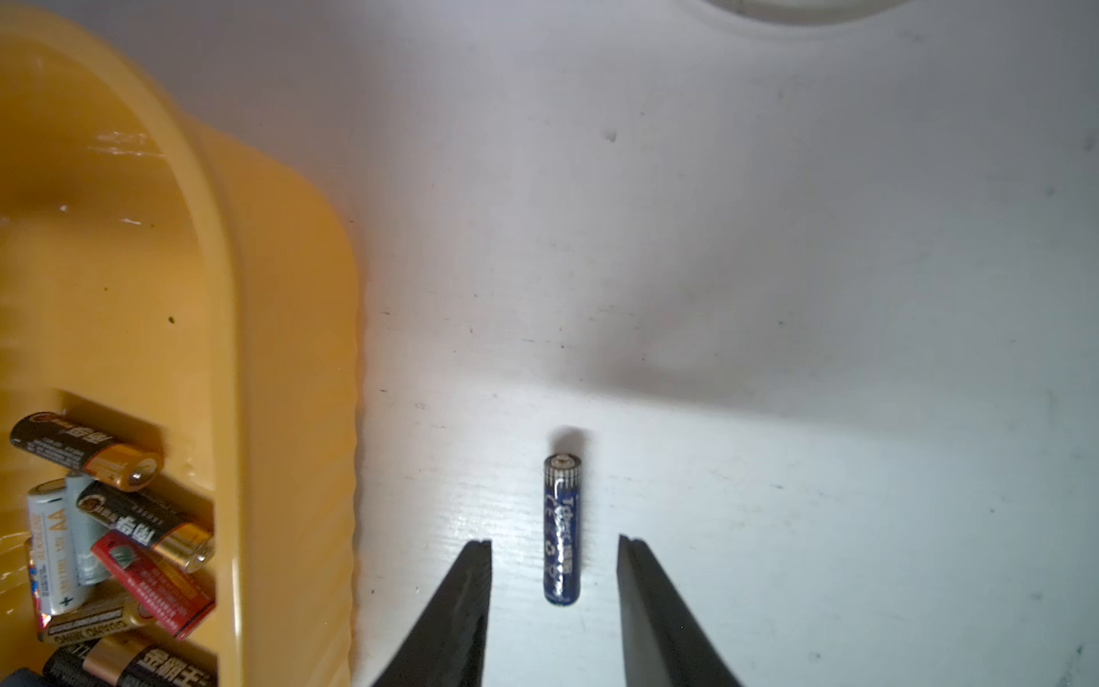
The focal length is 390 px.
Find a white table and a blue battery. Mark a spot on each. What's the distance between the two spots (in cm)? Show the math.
White table: at (773, 297), depth ≈ 12.6 cm
Blue battery: at (561, 530), depth ≈ 13.0 cm
Offset in the image plane ≈ 10.0 cm
Depth offset = 13.0 - 12.6 = 0.4 cm
Total distance = √(offset in the image plane² + depth offset²) = √(10.0² + 0.4²) = 10.0 cm
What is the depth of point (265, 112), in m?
0.132
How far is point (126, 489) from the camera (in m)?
0.144
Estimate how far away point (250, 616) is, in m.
0.084
